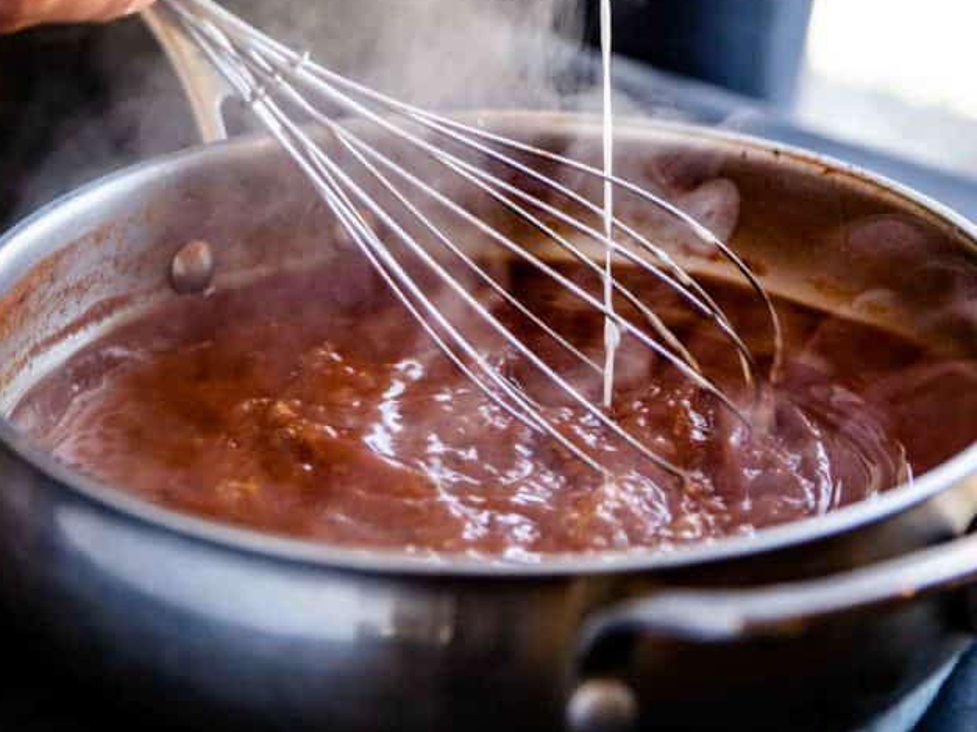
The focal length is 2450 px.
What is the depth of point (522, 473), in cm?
55.3
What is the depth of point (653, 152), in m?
0.636
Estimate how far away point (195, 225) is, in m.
0.628
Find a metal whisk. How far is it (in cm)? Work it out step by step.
Pixel: (450, 222)
Edges: (147, 14), (743, 414)
Size in pixels = sqrt((743 - 147)**2 + (414 - 14)**2) = 718 px
Real size ~ 18.4 cm
Depth = focal length * real size / size in pixels = 2450 * 18.4 / 718 = 62.8 cm
